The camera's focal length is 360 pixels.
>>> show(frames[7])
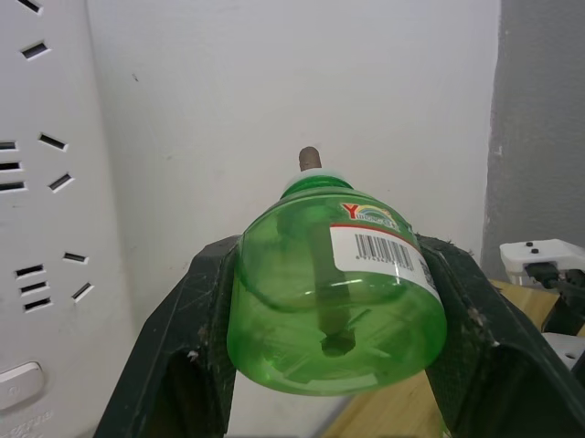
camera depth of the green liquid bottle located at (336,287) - 6.2 centimeters
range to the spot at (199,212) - 19.8 centimeters
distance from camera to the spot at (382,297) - 6.3 centimeters
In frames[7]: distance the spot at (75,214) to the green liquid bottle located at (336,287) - 10.6 centimeters
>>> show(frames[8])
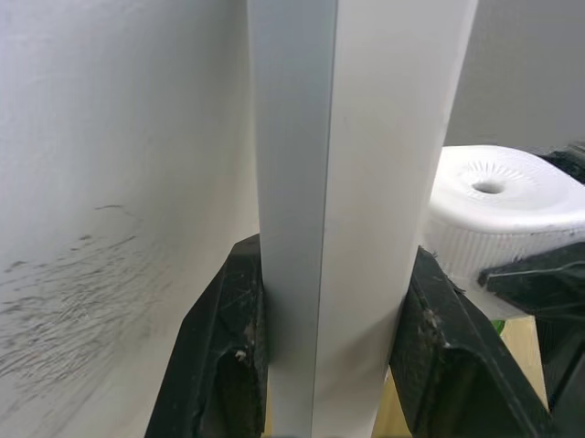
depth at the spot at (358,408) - 8.6 centimeters
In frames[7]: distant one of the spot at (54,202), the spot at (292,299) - The spot at (54,202)
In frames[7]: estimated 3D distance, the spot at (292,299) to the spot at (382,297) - 1.6 centimeters
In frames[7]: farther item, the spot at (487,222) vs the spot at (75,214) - The spot at (487,222)
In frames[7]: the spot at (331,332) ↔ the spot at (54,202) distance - 10.5 centimeters
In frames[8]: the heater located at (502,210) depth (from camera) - 10.7 centimeters
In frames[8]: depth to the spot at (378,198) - 5.7 centimeters
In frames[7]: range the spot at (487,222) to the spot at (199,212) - 60.2 centimeters
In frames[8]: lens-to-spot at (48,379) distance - 9.6 centimeters
